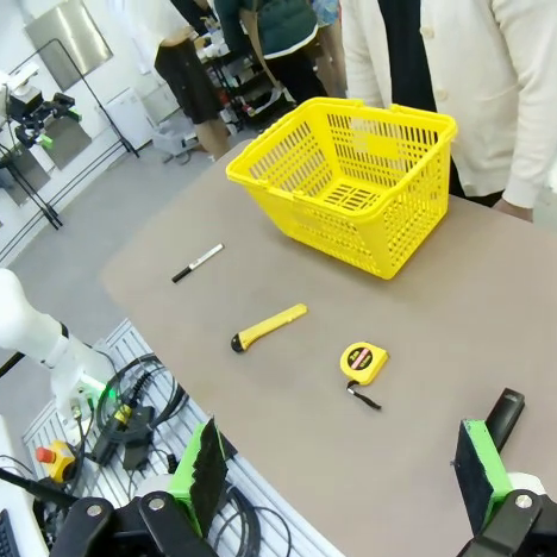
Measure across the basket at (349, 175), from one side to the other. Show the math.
True size ≈ 27.7 cm
Edges: (311, 246), (373, 108)
Apparent size = √((373 − 311)² + (246 − 108)²) = 151 px
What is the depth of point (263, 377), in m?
0.685
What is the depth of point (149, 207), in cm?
306.4
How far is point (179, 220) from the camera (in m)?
1.060
